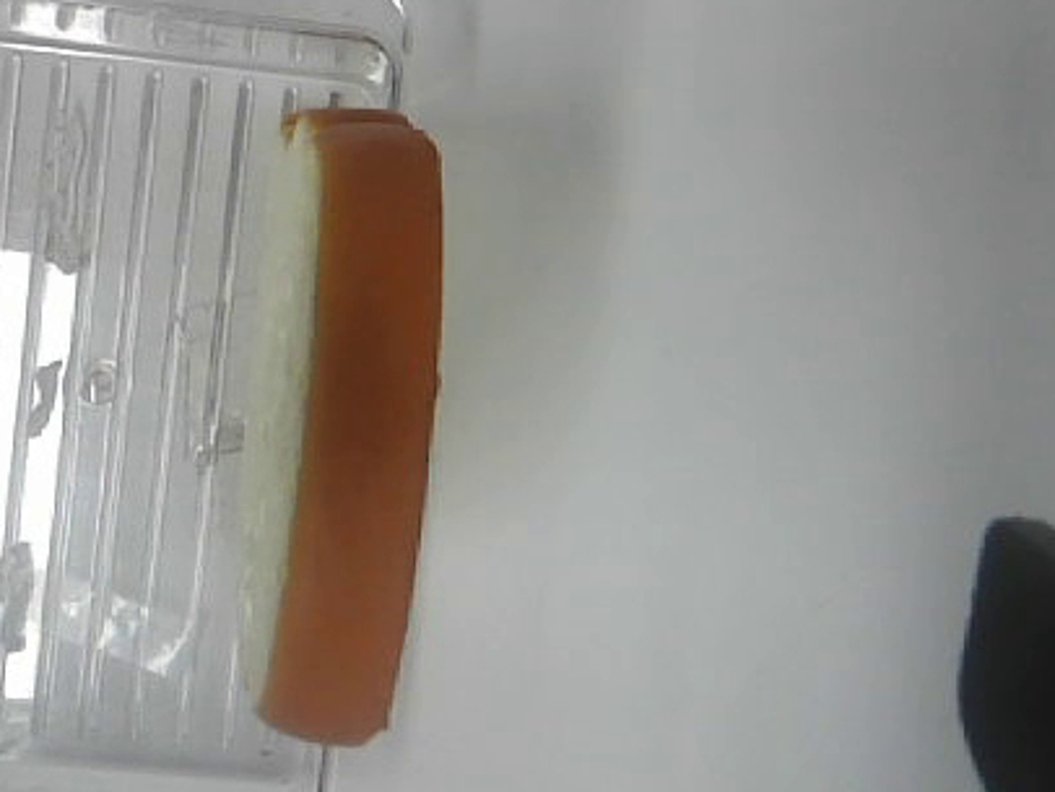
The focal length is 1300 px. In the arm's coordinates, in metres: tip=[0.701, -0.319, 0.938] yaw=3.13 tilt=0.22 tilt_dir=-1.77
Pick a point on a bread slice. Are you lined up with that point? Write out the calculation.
Bread slice: at (349, 240)
Spot straight below the gripper: (458, 419)
Gap right in the picture ~ -0.015 m
Gap up in the picture ~ 0.025 m
Picture right, in the arm's axes = (cos(yaw), sin(yaw)) = (cos(3.13), sin(3.13)) = (-1.000, 0.012)
Picture up, in the arm's axes = (-sin(yaw), cos(yaw)) = (-0.012, -1.000)
Move = gap right * picture right + gap up * picture up = -0.015 * (-1.000, 0.012) + 0.025 * (-0.012, -1.000) = (0.015, -0.025) m
New position = tip + move = (0.701, -0.319) + (0.015, -0.025) = (0.716, -0.344) m
Distance to move = sqrt(0.015**2 + (-0.025)**2) = 0.029 m
Lined up (within 0.02 m)? 0.029 >= 0.02, so no
